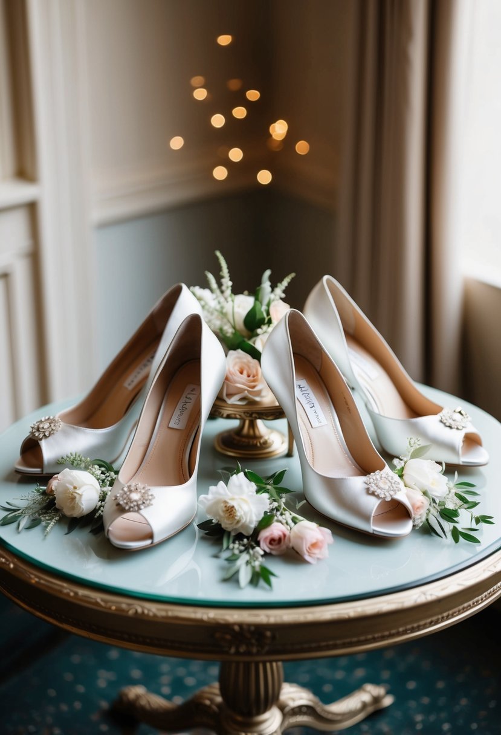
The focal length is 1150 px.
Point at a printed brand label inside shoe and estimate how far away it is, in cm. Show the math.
Pixel: (309, 404)
Opposite edges: (297, 378), (320, 425)
Apparent span = √((320 − 297)² + (425 − 378)²) = 52 px
Actual span ≈ 5.4 cm
Distance = focal length × actual span ÷ apparent span = 1150 × 5.4 ÷ 52 = 119.4 cm
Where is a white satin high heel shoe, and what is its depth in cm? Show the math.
Pixel: (167, 442)
Opposite edges: (133, 547), (204, 323)
Apparent span = √((204 − 133)² + (547 − 323)²) = 235 px
Actual span ≈ 22.8 cm
Distance = focal length × actual span ÷ apparent span = 1150 × 22.8 ÷ 235 = 111.6 cm
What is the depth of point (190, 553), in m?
1.002
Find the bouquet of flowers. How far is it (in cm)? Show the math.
Pixel: (242, 329)
Opposite edges: (217, 251), (247, 401)
Apparent span = √((247 − 217)² + (401 − 251)²) = 153 px
Actual span ≈ 15.9 cm
Distance = focal length × actual span ÷ apparent span = 1150 × 15.9 ÷ 153 = 119.5 cm
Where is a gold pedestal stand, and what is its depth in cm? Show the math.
Pixel: (251, 431)
Opposite edges: (211, 414), (292, 446)
Apparent span = √((292 − 211)² + (446 − 414)²) = 87 px
Actual span ≈ 9.1 cm
Distance = focal length × actual span ÷ apparent span = 1150 × 9.1 ÷ 87 = 120.3 cm
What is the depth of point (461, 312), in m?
1.506
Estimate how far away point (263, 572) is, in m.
0.968
